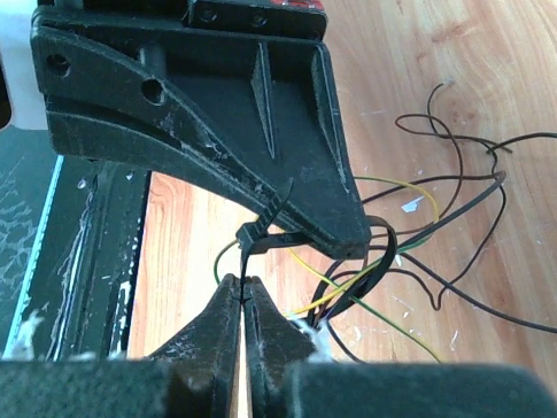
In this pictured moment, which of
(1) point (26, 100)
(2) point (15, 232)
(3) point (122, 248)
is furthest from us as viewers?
(2) point (15, 232)

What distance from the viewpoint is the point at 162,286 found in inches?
14.06

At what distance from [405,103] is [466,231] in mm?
122

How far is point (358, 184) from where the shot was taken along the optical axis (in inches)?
13.62

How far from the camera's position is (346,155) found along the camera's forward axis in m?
0.149

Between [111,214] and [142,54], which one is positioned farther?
[111,214]

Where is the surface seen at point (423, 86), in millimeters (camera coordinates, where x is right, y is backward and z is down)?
(116, -371, -98)

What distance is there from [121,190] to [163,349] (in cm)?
37.7

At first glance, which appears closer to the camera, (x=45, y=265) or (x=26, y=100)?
(x=26, y=100)

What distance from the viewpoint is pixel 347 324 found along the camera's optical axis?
29.5 centimetres

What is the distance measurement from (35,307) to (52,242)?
66mm

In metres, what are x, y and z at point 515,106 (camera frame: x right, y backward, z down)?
(0.170, -0.336, -0.074)

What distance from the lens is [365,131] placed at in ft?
1.209

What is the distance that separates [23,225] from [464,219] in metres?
0.421

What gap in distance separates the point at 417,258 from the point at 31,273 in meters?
0.352

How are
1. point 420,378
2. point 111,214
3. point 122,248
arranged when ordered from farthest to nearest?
point 111,214 → point 122,248 → point 420,378

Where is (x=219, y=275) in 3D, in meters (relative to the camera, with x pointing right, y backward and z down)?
(-0.046, -0.345, 0.052)

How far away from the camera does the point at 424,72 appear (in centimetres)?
37.8

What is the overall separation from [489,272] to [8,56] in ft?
0.916

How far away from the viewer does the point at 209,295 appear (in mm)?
339

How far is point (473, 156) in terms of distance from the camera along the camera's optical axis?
0.326 meters

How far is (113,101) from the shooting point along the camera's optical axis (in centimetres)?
14.7
